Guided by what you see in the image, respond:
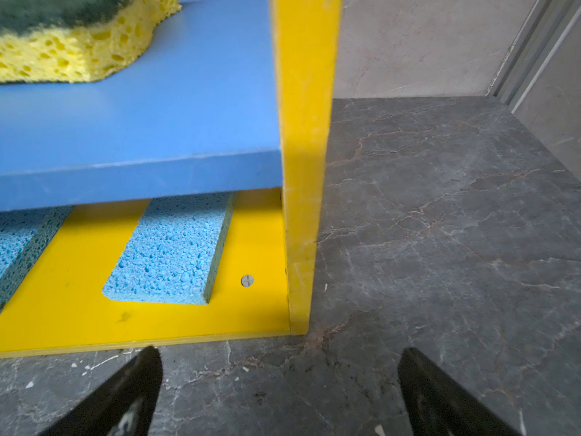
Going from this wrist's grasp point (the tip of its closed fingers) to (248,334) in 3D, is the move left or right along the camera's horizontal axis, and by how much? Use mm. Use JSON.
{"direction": "left", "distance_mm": 27}

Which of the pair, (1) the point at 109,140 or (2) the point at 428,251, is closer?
(1) the point at 109,140

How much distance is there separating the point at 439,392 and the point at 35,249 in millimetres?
291

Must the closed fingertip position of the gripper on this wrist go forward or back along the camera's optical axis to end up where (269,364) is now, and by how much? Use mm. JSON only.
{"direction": "forward", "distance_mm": 65}

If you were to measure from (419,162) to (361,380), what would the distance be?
22.2cm

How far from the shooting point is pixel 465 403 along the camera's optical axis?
0.07 metres

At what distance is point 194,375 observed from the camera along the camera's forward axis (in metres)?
0.16

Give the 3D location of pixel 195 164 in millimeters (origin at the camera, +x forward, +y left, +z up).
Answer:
(66, 26, 14)

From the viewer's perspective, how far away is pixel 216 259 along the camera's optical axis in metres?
0.19

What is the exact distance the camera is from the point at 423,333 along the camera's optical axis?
6.70 inches

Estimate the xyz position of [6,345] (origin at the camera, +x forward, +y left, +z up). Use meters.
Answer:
(0.161, 0.194, -0.081)

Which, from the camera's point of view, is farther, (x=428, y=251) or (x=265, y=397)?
(x=428, y=251)

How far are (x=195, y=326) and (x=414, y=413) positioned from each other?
13.5 centimetres

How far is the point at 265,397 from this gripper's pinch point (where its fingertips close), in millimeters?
77

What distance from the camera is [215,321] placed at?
0.17m

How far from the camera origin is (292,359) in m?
0.16

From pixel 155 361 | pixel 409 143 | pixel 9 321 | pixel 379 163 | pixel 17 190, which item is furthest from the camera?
pixel 409 143

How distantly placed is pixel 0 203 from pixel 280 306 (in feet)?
0.47

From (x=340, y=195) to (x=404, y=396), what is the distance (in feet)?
0.59

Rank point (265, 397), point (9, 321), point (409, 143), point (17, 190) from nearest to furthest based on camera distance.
1. point (17, 190)
2. point (265, 397)
3. point (9, 321)
4. point (409, 143)

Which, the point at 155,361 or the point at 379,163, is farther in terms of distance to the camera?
the point at 379,163

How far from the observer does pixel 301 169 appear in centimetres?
6.7

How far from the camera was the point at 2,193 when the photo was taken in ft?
0.22

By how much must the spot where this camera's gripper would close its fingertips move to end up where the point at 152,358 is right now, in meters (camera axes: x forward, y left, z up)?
(-0.009, 0.048, 0.004)

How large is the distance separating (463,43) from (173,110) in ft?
1.45

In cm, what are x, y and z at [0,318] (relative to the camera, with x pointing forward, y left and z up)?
(17.2, 21.3, -6.9)

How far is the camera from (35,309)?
176mm
